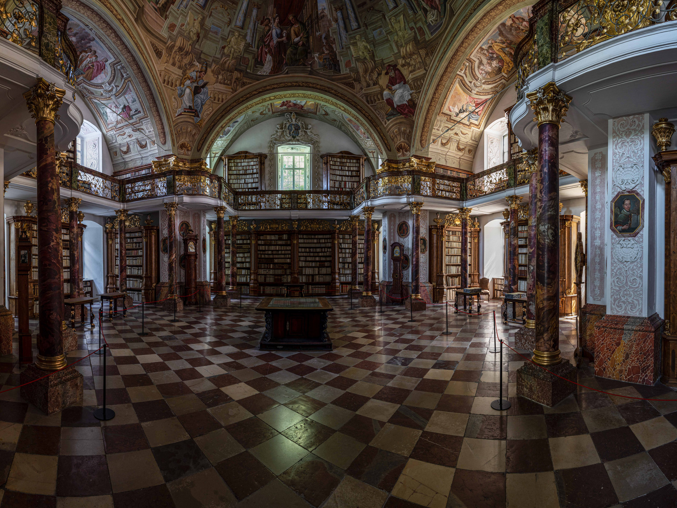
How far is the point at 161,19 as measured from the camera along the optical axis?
379 inches

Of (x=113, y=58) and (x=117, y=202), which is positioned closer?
(x=113, y=58)

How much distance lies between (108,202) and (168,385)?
32.3 ft

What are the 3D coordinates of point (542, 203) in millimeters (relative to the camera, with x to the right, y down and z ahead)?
(2550, -641, 4923)

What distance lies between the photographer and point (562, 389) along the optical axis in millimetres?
4664

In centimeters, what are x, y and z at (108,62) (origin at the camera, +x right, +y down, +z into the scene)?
(-700, -580, 995)

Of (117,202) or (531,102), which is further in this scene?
(117,202)

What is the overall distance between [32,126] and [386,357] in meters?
7.18

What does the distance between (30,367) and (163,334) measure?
375cm

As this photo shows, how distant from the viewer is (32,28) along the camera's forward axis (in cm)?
391

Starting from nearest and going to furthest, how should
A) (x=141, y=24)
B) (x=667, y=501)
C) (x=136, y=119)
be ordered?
1. (x=667, y=501)
2. (x=141, y=24)
3. (x=136, y=119)

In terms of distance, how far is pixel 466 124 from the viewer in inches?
554

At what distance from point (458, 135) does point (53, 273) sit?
45.5 ft

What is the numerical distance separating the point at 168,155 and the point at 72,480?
11025 mm

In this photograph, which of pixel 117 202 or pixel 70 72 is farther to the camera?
pixel 117 202

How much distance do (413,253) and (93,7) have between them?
11838 mm

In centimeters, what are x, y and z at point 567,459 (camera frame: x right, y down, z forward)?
(200, 183, 346)

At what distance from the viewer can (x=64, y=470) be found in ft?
8.90

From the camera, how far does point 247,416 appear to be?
3.92 m

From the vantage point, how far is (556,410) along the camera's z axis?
4.40m

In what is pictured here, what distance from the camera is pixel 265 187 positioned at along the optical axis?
16120 millimetres

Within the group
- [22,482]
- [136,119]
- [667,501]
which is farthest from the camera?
[136,119]

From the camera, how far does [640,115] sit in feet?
18.6
